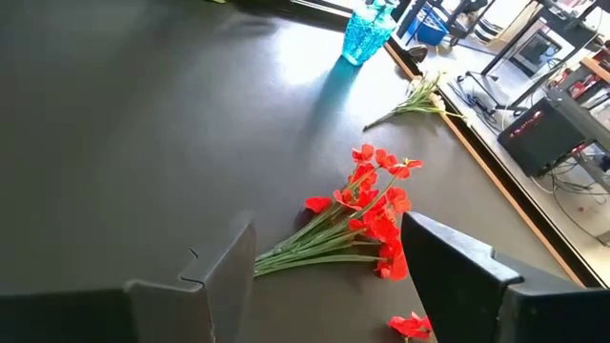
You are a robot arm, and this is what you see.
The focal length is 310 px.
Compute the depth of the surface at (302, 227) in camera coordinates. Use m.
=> About 0.322 m
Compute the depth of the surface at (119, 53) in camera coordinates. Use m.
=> About 0.375 m
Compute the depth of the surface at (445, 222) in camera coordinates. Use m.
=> About 0.424 m
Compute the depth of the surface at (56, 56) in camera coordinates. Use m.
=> About 0.334 m
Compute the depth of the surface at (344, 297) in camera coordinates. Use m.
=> About 0.293 m
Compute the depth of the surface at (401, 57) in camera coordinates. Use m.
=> About 0.748 m
